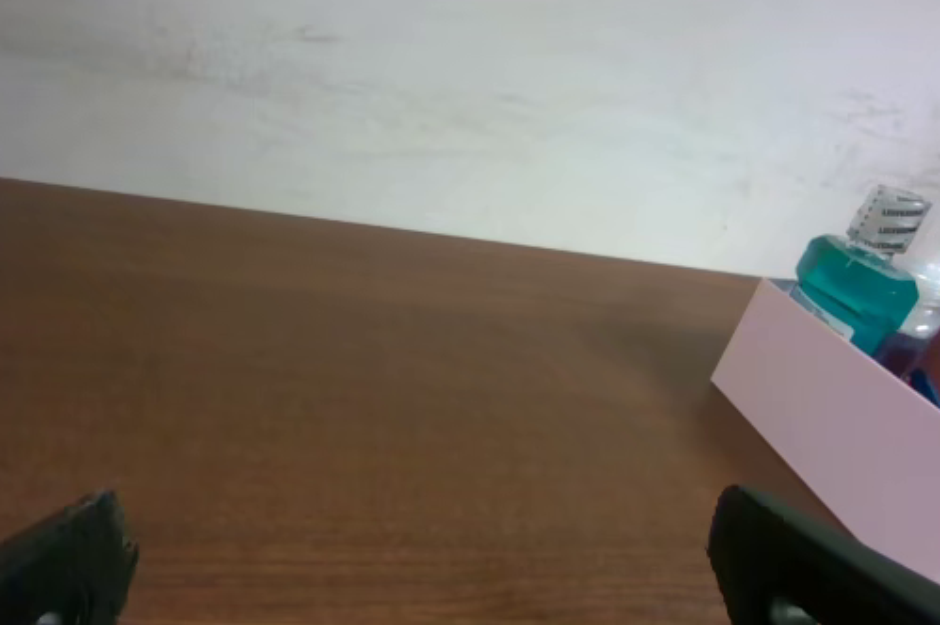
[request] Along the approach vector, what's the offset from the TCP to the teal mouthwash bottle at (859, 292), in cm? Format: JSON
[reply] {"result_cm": 27.2}
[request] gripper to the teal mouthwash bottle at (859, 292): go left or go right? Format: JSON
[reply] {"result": "right"}
